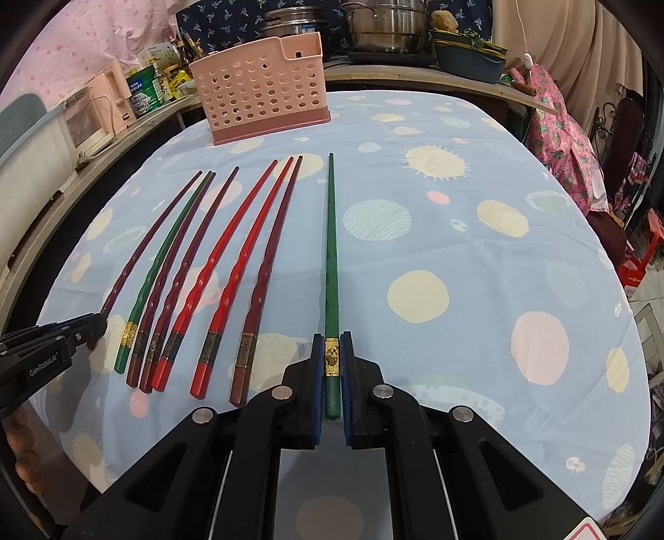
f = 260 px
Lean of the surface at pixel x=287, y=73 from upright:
1°
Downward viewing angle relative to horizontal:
51°
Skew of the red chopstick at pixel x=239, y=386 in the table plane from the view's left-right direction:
81°
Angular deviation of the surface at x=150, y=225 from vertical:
90°
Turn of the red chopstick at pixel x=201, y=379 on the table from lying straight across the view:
72°
